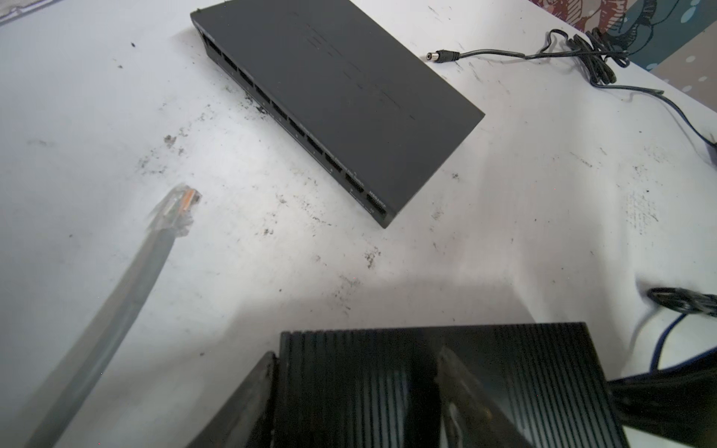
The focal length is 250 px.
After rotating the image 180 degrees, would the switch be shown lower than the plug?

yes

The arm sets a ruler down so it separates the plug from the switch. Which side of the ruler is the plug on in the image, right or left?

left

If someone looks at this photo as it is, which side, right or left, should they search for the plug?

left

